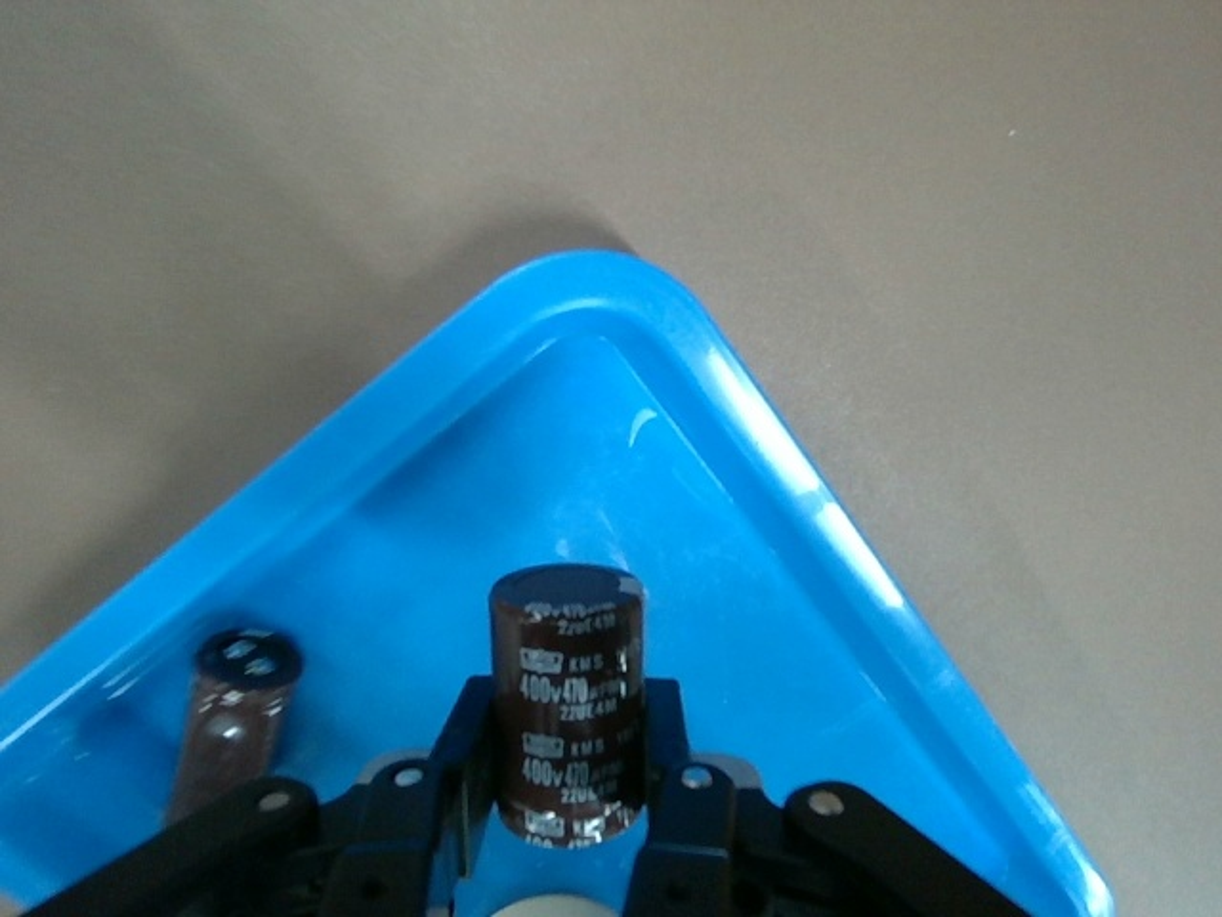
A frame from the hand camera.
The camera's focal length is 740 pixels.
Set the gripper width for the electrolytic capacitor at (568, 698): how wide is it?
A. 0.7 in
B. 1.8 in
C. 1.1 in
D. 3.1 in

C.

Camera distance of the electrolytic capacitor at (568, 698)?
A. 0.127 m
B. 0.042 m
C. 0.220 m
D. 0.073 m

A.

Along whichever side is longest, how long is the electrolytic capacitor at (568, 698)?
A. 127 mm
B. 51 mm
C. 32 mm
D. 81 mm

B.

